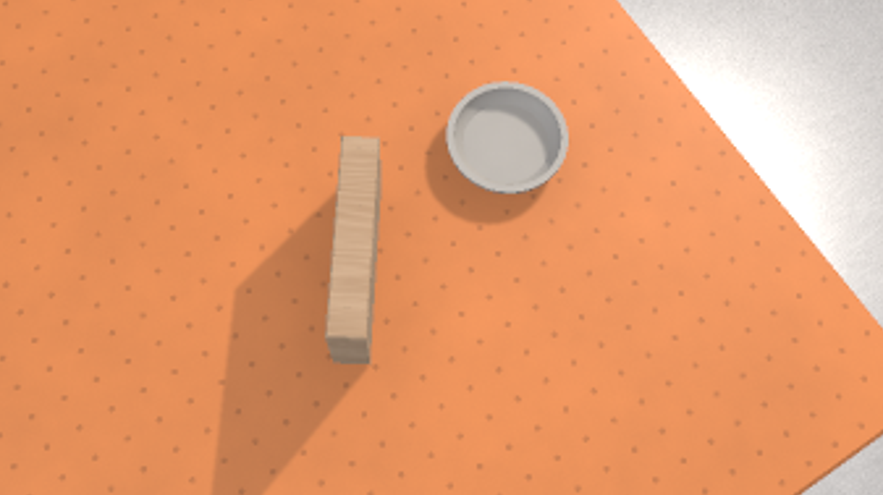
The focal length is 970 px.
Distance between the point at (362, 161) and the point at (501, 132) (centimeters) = 8.6
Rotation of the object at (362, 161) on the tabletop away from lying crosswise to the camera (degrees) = 88
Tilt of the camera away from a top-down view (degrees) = 19
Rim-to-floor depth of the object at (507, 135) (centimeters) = 0.8
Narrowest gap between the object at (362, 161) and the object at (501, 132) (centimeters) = 3.3
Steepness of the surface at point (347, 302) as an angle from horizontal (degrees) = 0
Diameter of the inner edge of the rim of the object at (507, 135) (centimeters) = 5.0
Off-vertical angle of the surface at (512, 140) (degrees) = 90
